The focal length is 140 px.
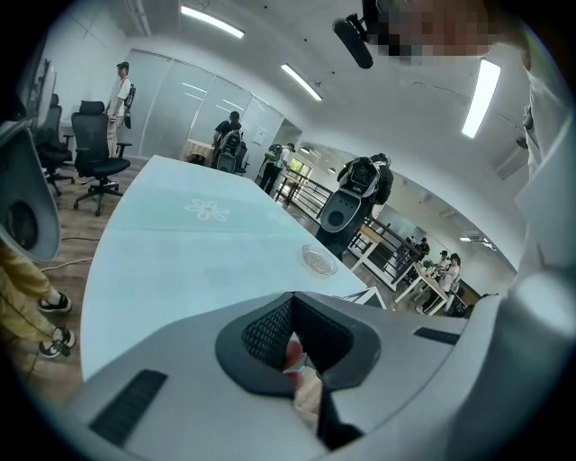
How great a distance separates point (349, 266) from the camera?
241.2 centimetres

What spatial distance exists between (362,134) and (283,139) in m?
2.637

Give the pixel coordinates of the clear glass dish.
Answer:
[318,261]

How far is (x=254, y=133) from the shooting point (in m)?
3.083

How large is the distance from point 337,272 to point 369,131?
3.845 meters

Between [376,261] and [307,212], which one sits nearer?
[376,261]

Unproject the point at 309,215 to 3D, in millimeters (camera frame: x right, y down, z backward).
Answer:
(558, -375, -3900)

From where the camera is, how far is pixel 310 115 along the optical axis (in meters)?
3.556

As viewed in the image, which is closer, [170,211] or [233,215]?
[170,211]

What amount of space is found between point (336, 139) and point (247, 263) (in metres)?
4.196

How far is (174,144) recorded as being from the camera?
2118 millimetres

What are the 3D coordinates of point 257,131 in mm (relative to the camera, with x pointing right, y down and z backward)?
(-847, -2560, -3110)

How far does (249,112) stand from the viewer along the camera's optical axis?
2678 mm

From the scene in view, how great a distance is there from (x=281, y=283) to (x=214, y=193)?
0.528 meters

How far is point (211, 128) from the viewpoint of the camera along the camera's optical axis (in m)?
2.413

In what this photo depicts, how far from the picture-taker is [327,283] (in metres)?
0.431

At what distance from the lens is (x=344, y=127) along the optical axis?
3.107 meters

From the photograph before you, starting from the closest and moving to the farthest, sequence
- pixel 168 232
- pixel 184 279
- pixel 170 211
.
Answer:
1. pixel 184 279
2. pixel 168 232
3. pixel 170 211
